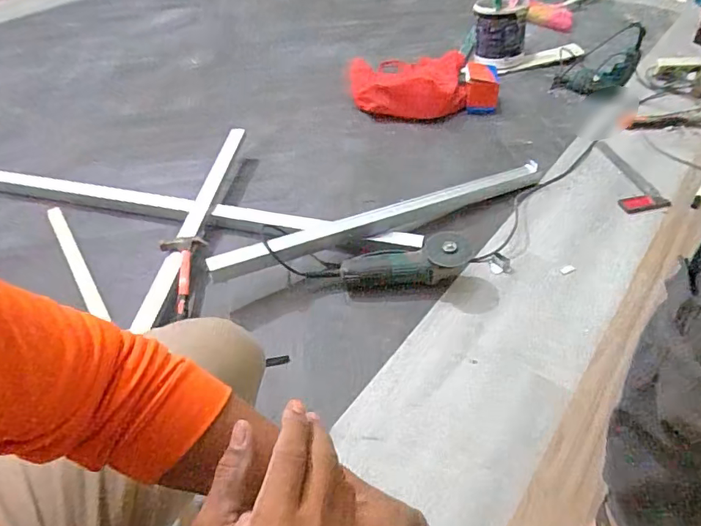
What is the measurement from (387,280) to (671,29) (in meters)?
1.71

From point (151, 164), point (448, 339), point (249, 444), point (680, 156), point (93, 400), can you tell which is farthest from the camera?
point (151, 164)

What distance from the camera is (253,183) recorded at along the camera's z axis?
1377mm

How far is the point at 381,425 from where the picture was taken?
0.79 m

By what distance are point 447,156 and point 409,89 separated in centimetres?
24.6

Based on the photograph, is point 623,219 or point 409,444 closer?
point 409,444

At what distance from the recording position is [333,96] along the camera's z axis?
1540 mm

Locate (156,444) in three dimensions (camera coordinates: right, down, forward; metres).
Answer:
(-0.156, 0.147, 0.402)

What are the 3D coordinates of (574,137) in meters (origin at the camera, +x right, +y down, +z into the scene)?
(0.630, -0.352, 1.298)

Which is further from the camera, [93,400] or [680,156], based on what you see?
[680,156]

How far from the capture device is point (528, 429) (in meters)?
0.75

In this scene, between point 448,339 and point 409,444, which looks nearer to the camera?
point 409,444

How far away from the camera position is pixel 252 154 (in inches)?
55.60

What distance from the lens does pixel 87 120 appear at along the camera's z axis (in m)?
1.60

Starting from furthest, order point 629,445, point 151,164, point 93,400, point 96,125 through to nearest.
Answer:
point 96,125 > point 151,164 > point 629,445 > point 93,400

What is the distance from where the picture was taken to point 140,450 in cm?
40.1

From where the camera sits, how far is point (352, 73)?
159.1cm

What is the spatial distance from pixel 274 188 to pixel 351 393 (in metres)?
0.72

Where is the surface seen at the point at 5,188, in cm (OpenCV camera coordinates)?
(-84.2, -18.3, 125.2)

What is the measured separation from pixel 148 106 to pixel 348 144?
0.72m

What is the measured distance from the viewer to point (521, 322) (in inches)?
35.65

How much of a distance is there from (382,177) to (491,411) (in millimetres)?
779

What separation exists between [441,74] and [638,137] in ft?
1.95
